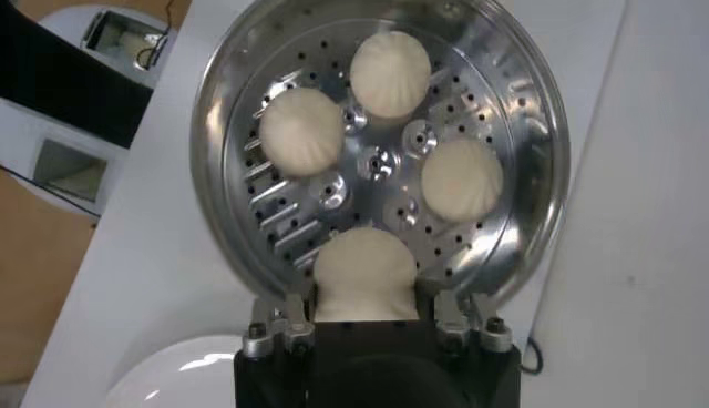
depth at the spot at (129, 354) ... 45.7 centimetres
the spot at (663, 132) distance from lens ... 55.3 centimetres
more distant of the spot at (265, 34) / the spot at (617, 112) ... the spot at (617, 112)
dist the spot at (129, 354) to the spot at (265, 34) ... 41.9 centimetres
